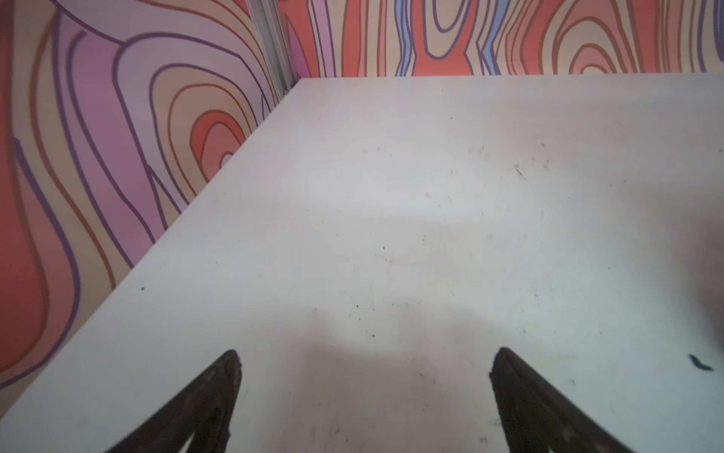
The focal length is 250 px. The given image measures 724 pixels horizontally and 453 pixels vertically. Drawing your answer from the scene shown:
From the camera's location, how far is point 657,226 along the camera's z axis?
0.180m

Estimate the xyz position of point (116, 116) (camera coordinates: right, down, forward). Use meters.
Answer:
(-0.236, -0.094, 0.240)

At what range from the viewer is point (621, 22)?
0.325 m

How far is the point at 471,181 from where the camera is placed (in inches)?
9.02

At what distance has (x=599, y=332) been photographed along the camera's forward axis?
0.141 metres

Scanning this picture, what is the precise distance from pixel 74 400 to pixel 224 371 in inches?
5.86

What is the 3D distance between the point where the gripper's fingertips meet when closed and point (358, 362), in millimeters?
57

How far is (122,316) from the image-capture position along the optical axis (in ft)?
0.593

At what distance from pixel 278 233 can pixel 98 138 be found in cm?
18.7

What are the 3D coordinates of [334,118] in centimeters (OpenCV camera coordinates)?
(-4.0, -12.8, 33.3)

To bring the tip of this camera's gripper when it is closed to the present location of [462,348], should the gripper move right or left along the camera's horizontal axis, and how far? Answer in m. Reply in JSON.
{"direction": "right", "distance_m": 0.057}

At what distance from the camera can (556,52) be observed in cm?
36.0

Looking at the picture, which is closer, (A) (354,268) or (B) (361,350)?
(B) (361,350)

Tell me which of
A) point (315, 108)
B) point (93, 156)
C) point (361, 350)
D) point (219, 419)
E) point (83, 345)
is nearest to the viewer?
point (219, 419)

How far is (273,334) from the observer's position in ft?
0.527

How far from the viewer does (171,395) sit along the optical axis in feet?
0.475

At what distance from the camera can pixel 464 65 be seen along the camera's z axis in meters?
0.397

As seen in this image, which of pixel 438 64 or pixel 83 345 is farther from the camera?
pixel 438 64

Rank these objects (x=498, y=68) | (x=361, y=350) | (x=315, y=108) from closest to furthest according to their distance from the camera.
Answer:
(x=361, y=350), (x=315, y=108), (x=498, y=68)

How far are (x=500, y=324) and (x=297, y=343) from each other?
12.3 centimetres

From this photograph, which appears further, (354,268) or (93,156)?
(93,156)

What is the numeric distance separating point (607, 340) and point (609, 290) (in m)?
0.033

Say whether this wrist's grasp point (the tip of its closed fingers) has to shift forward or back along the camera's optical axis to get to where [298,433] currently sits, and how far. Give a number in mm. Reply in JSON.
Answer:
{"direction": "forward", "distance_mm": 34}

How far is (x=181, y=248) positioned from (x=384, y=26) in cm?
39.5

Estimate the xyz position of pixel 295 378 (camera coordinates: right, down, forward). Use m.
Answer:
(-0.039, 0.083, 0.144)

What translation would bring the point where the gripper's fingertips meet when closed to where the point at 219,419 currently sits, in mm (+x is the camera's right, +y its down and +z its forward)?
(-47, 9, -12)

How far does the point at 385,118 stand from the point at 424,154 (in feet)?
0.289
